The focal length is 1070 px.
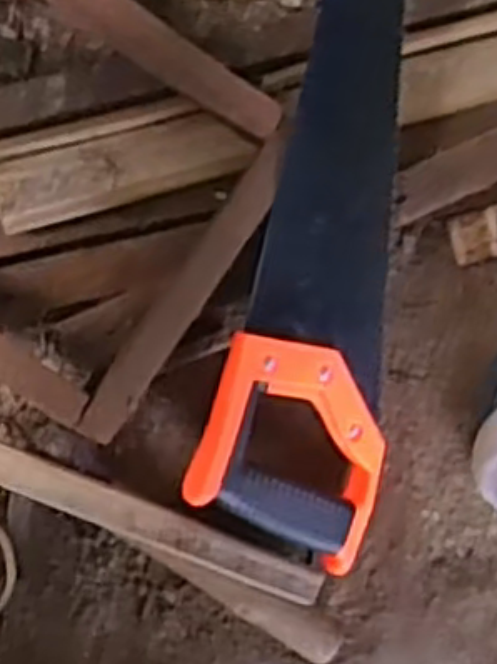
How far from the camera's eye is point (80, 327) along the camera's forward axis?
0.59 m

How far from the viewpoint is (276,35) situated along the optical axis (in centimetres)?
62.7

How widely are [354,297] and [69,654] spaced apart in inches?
10.58

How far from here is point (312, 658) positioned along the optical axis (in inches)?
24.74

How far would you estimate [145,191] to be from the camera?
59.6 centimetres

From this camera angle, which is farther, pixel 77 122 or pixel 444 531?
pixel 444 531

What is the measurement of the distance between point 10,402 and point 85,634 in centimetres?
14.6

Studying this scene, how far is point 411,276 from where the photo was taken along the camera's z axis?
2.189 feet

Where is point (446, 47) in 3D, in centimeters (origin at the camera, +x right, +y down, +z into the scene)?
(11.5, -16.7, 64.6)

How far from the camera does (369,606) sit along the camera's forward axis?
66.9 centimetres

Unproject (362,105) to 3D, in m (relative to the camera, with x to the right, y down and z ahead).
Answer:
(0.061, -0.121, 0.587)

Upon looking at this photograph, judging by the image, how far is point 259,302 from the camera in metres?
0.59

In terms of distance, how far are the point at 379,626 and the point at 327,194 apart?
272mm

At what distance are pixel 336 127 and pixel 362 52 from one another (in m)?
0.04

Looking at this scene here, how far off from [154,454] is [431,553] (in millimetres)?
187

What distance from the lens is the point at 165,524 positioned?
1.990 feet

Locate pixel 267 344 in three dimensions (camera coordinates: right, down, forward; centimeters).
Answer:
(1.0, 0.7, 59.3)

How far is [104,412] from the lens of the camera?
564 millimetres

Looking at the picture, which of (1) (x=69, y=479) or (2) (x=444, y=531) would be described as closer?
(1) (x=69, y=479)

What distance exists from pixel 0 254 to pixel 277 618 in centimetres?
26.5

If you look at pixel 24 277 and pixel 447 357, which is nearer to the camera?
pixel 24 277
